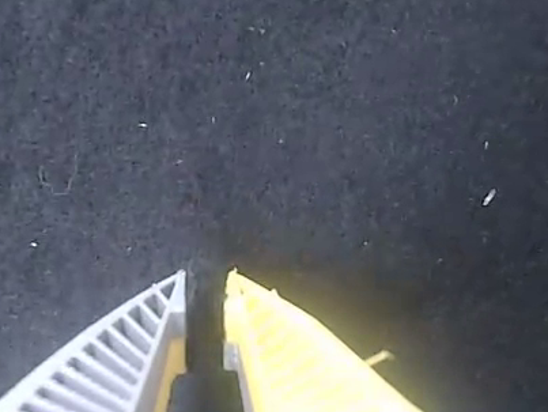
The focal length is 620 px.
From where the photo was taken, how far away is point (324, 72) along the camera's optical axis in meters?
0.140

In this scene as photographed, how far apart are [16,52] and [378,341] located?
0.103m

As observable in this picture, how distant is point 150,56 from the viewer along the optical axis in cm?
13.8

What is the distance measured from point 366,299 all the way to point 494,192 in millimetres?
37

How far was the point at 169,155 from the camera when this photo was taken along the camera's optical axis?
5.40 inches

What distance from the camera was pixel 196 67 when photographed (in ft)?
0.454

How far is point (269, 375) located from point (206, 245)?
45 millimetres

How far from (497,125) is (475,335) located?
47 mm

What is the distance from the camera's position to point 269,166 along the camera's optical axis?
5.42 inches

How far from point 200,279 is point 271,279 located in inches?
0.61

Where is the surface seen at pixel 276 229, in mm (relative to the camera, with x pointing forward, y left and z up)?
(137, -1, -5)

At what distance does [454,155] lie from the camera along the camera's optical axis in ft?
0.460

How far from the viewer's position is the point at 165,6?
13.9cm

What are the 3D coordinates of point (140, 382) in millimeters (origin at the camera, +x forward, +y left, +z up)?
(96, 21, -27)

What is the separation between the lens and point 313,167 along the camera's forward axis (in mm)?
138

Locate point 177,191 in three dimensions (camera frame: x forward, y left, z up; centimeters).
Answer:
(13.7, 2.1, 0.3)

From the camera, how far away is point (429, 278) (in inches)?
5.44

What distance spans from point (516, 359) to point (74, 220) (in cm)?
10.1
